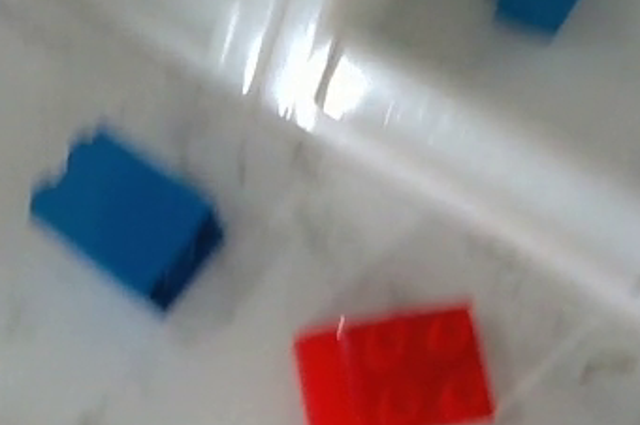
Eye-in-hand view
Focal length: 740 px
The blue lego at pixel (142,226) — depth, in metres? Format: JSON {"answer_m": 0.188}
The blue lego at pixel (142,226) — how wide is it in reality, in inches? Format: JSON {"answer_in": 1.2}
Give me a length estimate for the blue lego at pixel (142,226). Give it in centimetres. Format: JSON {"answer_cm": 4.6}
